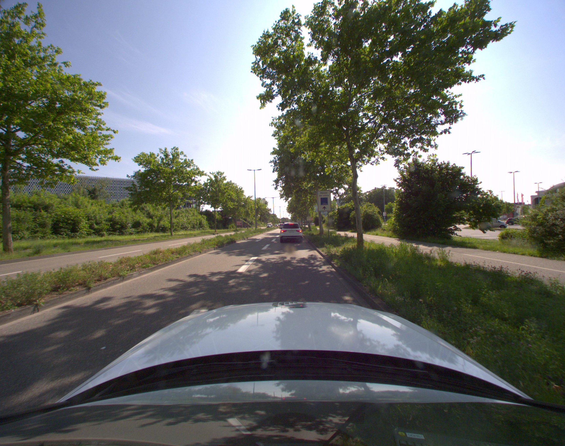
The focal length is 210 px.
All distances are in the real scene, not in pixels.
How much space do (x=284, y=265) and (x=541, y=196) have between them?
37.7 ft

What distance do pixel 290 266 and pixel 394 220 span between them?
47.7ft

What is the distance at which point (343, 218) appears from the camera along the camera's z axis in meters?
40.2

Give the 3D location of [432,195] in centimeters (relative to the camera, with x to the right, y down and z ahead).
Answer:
(1075, -195, 1561)

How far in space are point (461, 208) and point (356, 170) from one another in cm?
1035

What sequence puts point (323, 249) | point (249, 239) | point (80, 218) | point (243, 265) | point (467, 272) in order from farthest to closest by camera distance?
point (80, 218), point (249, 239), point (323, 249), point (243, 265), point (467, 272)

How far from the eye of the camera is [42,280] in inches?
169

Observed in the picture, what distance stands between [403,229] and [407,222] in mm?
868

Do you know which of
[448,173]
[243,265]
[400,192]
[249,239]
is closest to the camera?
[243,265]

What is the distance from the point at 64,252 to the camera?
12.0 metres

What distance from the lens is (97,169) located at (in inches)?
584

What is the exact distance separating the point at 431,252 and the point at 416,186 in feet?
32.9

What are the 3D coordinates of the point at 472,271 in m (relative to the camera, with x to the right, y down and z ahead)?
(5.06, 1.33, 5.75)

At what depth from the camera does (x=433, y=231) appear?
55.4 feet

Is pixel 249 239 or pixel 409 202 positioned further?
pixel 249 239

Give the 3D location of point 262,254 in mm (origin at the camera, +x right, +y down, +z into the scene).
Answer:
(-1197, 1600, 10541)

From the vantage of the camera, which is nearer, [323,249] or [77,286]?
[77,286]

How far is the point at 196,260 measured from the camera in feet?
30.0

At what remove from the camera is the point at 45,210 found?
2442 centimetres

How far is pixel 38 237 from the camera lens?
21072 millimetres

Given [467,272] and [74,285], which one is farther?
[467,272]

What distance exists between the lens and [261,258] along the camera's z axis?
30.1ft

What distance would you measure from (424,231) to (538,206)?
25.2 feet
